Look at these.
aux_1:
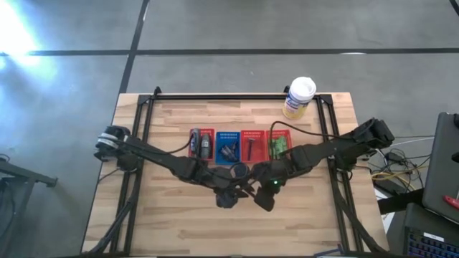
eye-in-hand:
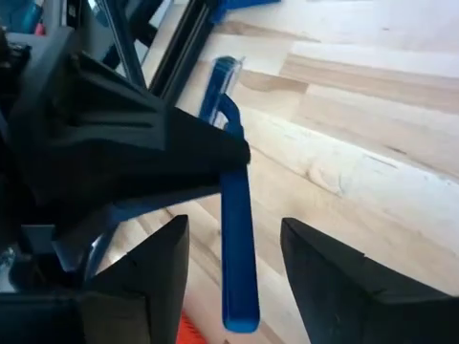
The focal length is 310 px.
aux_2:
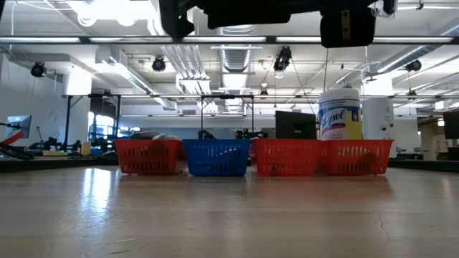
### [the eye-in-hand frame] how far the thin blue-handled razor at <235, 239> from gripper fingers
0.8cm

